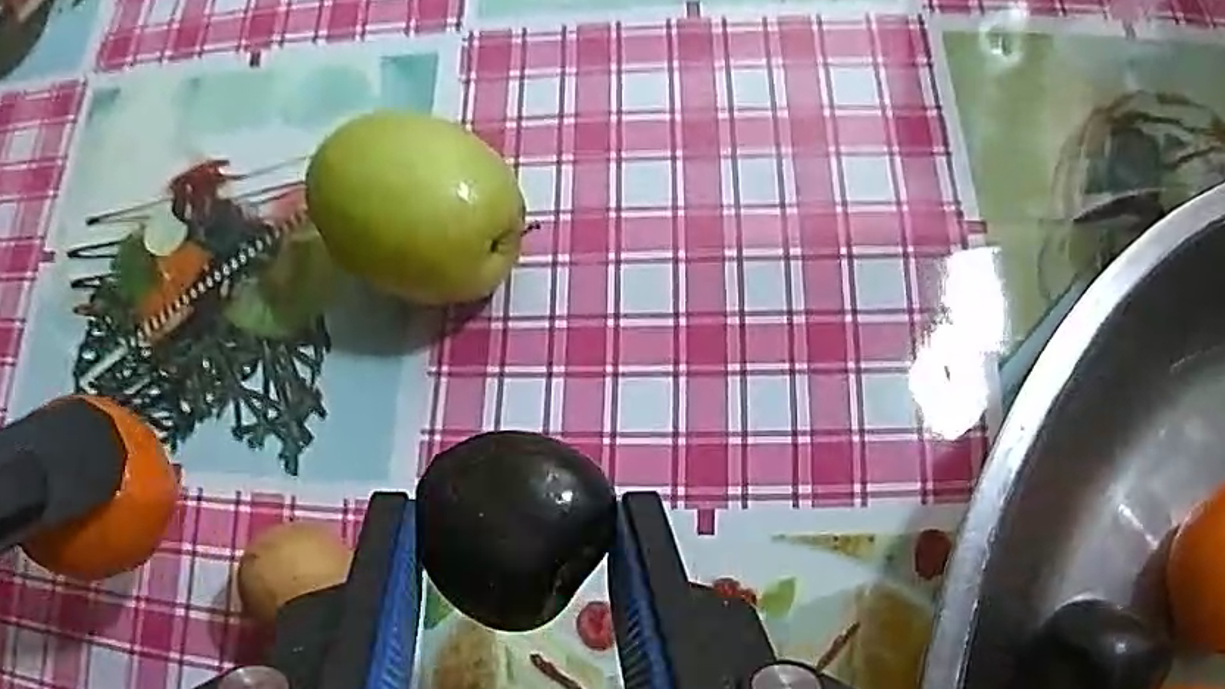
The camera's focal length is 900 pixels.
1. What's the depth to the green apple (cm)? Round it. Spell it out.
eighteen centimetres
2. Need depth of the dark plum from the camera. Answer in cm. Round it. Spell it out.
eleven centimetres
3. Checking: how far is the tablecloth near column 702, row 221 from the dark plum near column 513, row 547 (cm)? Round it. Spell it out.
eleven centimetres
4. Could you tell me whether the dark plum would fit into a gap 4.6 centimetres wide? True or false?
true
